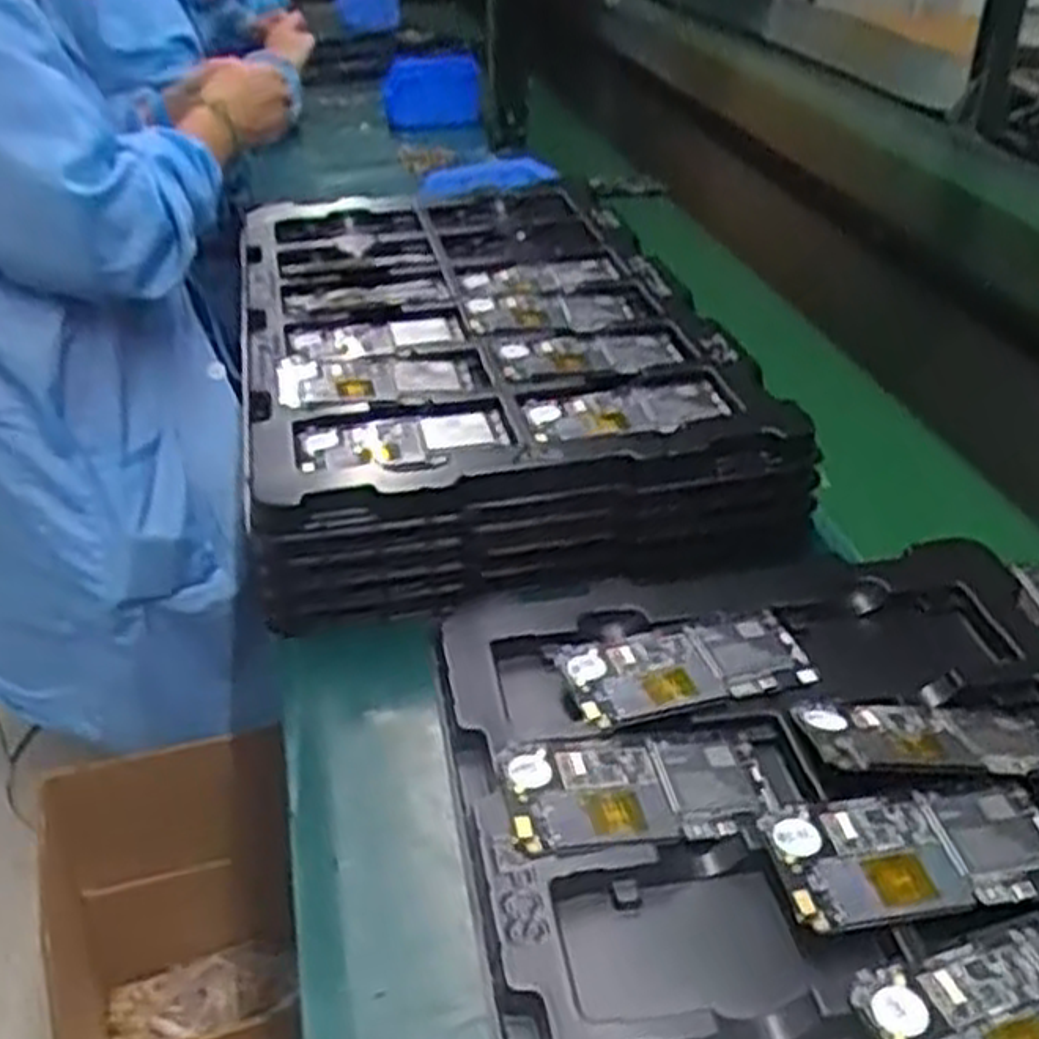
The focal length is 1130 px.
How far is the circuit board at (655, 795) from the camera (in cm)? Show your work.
Endpoints: (506, 807), (769, 781)
Real size ≈ 12.2 cm
Size in the image = √((769 - 506)² + (807 - 781)²) = 264 px
Depth = focal length · real size / size in the image = 1130 · 12.2 / 264 = 52.2 cm
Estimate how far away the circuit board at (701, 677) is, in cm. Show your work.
Endpoints: (566, 693), (801, 647)
Real size ≈ 12.6 cm
Size in the image = √((801 - 566)² + (693 - 647)²) = 239 px
Depth = focal length · real size / size in the image = 1130 · 12.6 / 239 = 59.6 cm
